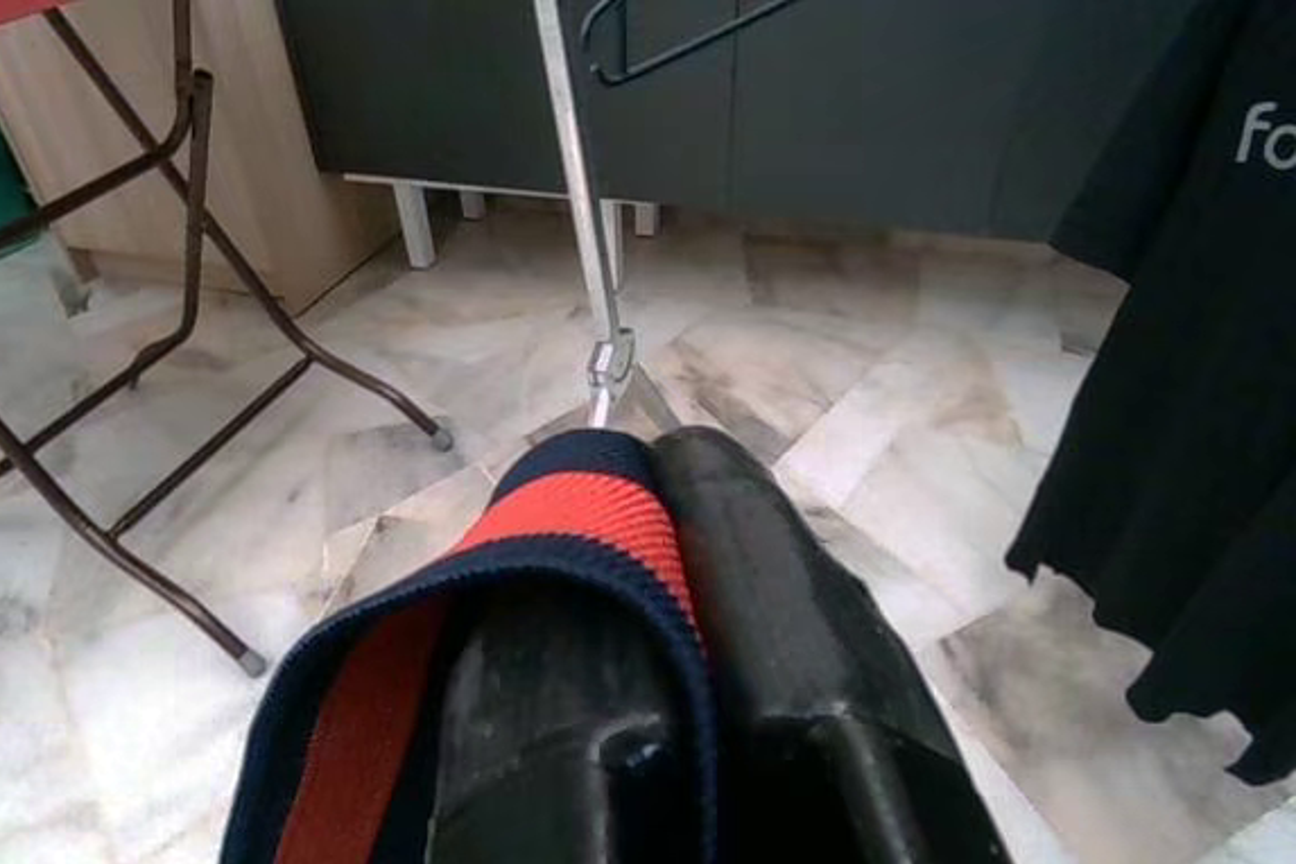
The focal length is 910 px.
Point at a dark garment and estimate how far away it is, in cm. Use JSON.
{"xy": [1168, 491], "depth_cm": 76.3}
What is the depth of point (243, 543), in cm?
124.8
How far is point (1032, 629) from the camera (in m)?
1.043
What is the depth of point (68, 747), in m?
1.041
